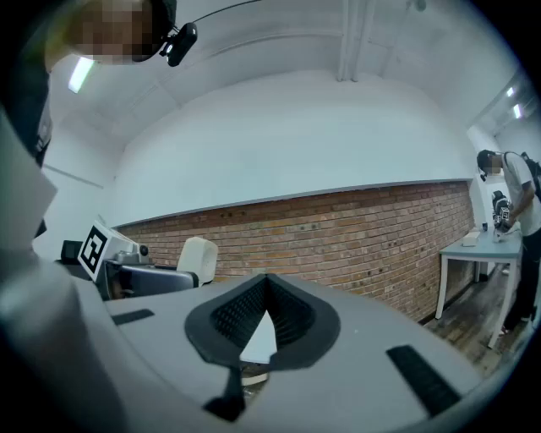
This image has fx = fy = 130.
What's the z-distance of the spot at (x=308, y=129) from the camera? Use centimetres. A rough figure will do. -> 90 centimetres
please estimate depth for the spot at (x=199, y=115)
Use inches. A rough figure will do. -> 46 inches
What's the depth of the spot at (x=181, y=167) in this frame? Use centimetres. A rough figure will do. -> 106 centimetres
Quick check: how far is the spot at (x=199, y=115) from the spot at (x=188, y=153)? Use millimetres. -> 574 millimetres
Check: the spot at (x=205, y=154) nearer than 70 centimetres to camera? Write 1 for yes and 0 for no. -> 0
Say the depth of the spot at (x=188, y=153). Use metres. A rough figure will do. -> 1.08 metres
